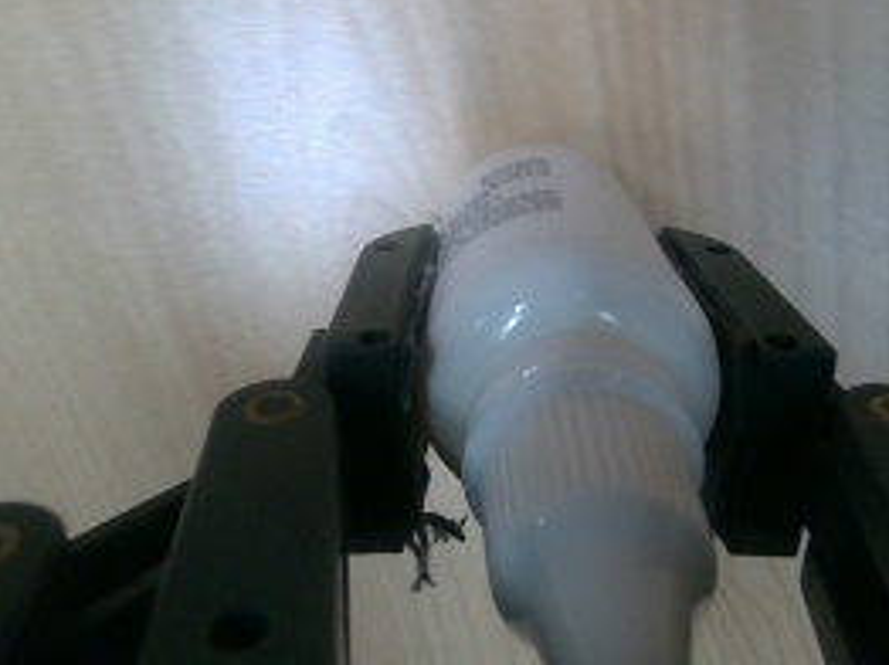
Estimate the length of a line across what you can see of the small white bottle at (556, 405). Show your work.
Actual size: about 3.1 cm
Opposite edges: (429, 405), (714, 405)
Apparent size = 714 - 429 = 285 px
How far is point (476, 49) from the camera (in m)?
0.124
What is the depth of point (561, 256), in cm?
7.8
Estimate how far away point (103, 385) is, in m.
0.151
